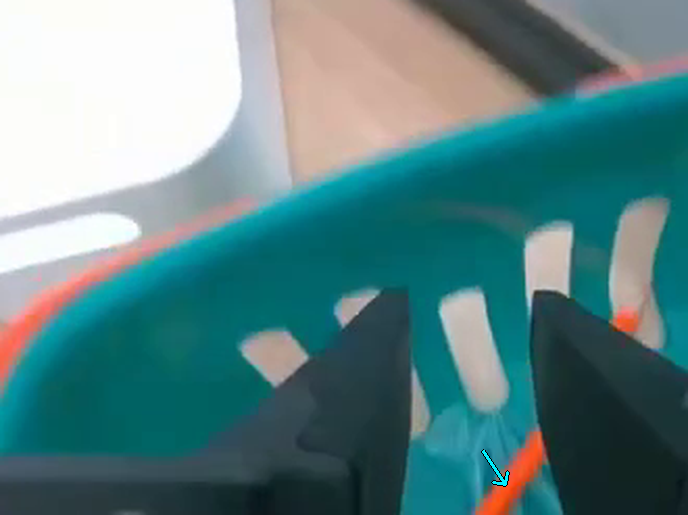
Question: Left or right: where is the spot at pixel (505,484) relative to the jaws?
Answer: right

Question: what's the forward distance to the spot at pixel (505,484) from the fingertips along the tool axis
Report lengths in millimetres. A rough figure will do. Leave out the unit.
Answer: 64

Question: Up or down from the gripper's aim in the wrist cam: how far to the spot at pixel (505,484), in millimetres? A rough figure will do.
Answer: down: 87

